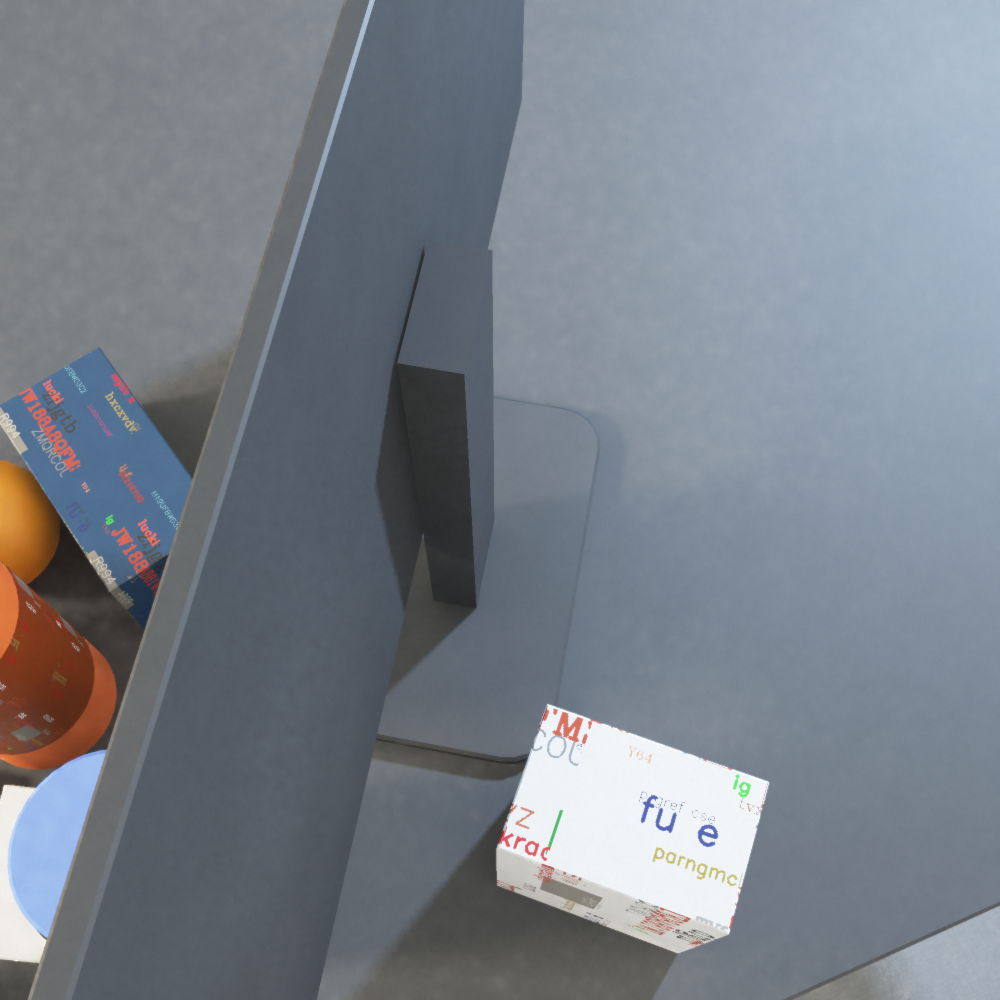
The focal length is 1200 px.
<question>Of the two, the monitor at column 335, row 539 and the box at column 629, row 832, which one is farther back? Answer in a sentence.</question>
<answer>Of the pair the monitor at column 335, row 539 and the box at column 629, row 832, the one farther out is the box.</answer>
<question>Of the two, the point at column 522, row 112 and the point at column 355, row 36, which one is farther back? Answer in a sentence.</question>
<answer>Of the pair the point at column 522, row 112 and the point at column 355, row 36, the one farther out is the point at column 522, row 112.</answer>
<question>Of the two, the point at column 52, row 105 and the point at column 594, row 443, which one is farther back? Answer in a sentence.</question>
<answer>Of the pair the point at column 52, row 105 and the point at column 594, row 443, the one farther out is the point at column 52, row 105.</answer>
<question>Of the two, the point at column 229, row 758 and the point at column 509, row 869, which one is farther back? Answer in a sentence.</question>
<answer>Of the pair the point at column 229, row 758 and the point at column 509, row 869, the one farther out is the point at column 509, row 869.</answer>
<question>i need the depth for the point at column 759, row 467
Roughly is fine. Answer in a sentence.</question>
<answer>In camera coordinates, the point at column 759, row 467 has a depth of 73 centimetres.</answer>
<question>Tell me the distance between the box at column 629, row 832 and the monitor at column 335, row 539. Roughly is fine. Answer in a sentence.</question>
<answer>The straight-line distance between the box at column 629, row 832 and the monitor at column 335, row 539 is 20 centimetres.</answer>
